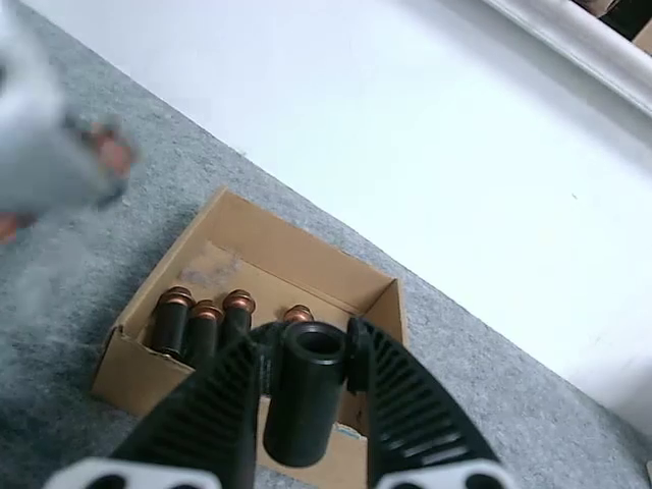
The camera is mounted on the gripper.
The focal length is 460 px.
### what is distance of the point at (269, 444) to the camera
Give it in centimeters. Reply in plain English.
The distance between the lens and the point at (269, 444) is 12.8 centimeters.

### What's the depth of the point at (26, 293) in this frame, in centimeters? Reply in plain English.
The camera's distance to the point at (26, 293) comes out to 24.2 centimeters.

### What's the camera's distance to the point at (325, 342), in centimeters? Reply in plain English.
From the look of it, the point at (325, 342) is 12.3 centimeters from the camera.

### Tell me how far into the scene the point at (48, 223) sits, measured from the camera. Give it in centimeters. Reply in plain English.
Along the camera's viewing axis, the point at (48, 223) is 28.6 centimeters out.

